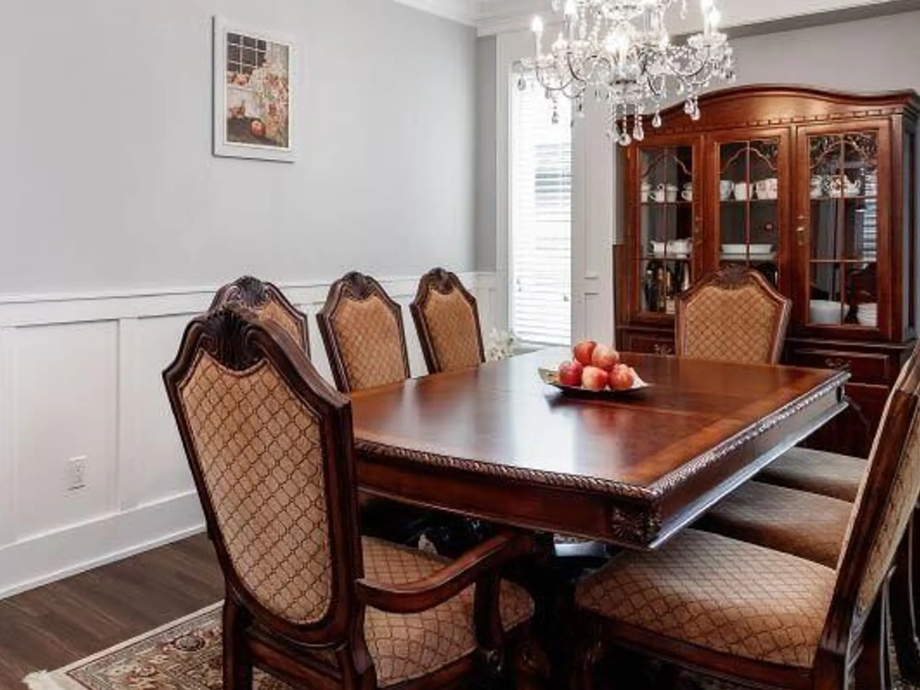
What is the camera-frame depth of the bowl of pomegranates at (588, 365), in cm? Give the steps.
Opposite edges: (540, 375), (647, 381)
Actual size parallel to the image plane ≈ 32.1 cm
Size in pixels = sqrt((647 - 540)^2 + (381 - 375)^2) = 107 px
Focal length ≈ 820 px
Distance = focal length * actual size / size in pixels = 820 * 32.1 / 107 = 246.0 cm
